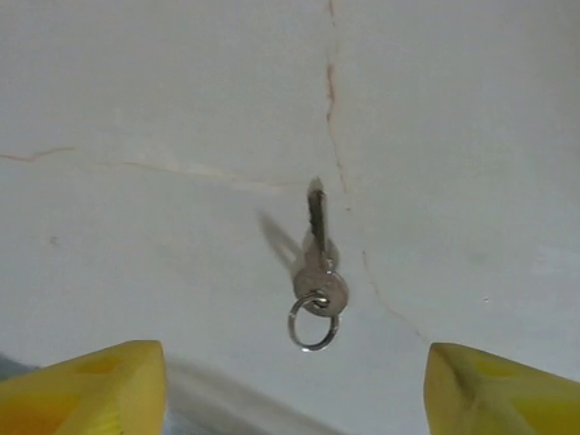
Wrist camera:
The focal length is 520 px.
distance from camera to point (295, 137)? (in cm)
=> 12.7 cm.
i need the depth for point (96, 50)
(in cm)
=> 13.3 cm.
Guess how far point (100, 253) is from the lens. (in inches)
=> 6.2 in.
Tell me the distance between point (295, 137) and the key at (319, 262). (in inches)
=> 1.3 in.
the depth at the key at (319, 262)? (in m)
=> 0.138 m.
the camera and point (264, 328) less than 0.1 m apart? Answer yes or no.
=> No.
